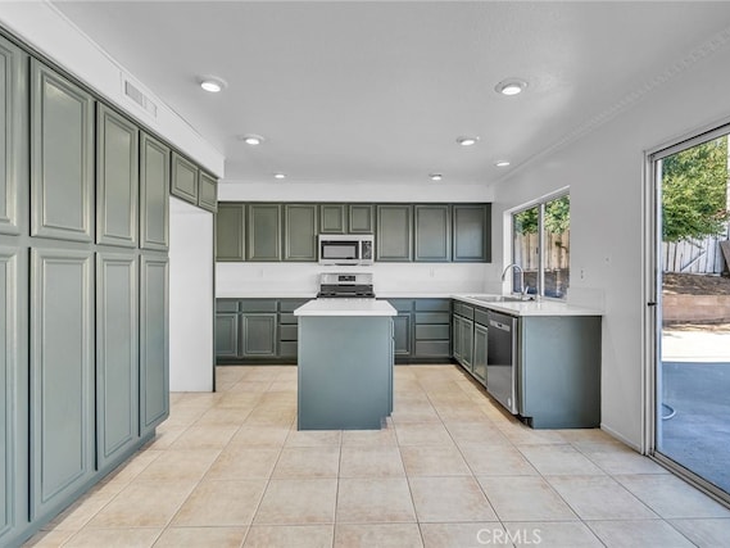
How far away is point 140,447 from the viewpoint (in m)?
2.73

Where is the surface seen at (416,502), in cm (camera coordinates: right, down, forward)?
(26, 116, 210)

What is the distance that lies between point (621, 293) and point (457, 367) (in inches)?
99.7

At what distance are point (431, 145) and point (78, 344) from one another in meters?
3.07

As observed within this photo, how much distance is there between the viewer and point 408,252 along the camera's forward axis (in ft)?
18.3

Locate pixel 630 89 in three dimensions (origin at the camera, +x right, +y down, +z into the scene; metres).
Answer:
(1.65, -1.14, 2.54)

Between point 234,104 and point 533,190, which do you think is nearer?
point 234,104

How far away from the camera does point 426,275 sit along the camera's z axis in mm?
5780

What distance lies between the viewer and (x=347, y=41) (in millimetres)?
2031

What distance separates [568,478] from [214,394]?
10.2 ft

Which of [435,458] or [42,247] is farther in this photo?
[435,458]

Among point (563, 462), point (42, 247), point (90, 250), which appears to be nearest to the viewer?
point (42, 247)

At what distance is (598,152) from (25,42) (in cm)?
345

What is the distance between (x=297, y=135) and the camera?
3474 millimetres

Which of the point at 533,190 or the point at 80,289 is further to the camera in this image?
the point at 533,190

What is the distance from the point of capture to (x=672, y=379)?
256cm

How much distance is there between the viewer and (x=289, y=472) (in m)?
2.41

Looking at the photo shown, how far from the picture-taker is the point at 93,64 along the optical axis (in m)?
2.08

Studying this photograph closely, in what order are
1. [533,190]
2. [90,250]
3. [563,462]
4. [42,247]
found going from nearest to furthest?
[42,247] < [90,250] < [563,462] < [533,190]

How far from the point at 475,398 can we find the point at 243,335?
9.42 ft

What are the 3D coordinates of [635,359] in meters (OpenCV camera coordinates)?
(1.77, 0.56, 2.69)

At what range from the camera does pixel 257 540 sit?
71.1 inches

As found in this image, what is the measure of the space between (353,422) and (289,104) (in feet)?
7.61
